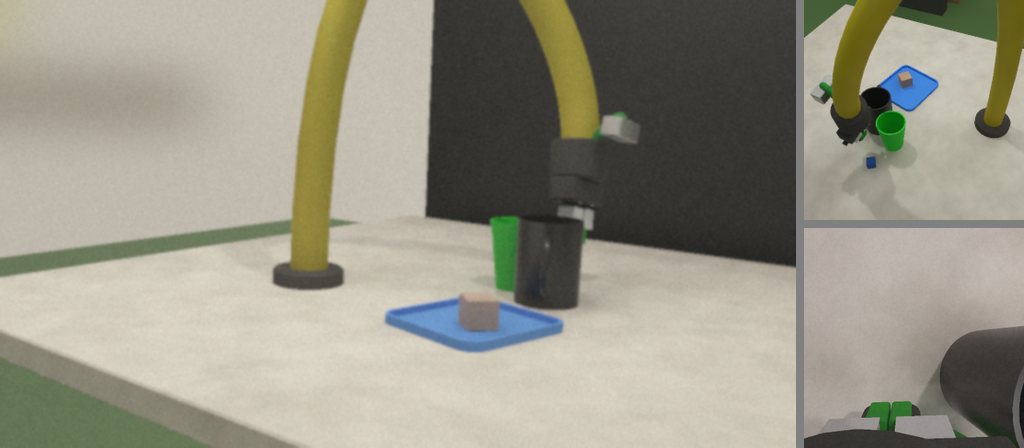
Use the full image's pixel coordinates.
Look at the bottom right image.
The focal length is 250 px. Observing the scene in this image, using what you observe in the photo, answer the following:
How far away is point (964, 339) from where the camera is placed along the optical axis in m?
0.19

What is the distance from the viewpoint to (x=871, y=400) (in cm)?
18.9

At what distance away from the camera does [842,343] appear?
0.608 feet

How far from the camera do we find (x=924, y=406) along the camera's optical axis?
197 millimetres

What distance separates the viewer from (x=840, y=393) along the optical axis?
184 mm

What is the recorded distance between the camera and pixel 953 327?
203mm

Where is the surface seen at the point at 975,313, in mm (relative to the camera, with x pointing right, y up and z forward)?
(51, 20, 207)

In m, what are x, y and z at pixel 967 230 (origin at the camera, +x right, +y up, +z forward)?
(0.044, 0.087, 0.207)

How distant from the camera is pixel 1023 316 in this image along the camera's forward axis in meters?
0.22

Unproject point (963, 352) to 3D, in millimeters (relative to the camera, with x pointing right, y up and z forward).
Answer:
(34, -10, 170)

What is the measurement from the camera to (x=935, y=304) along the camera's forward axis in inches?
7.89

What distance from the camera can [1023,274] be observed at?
0.710 feet
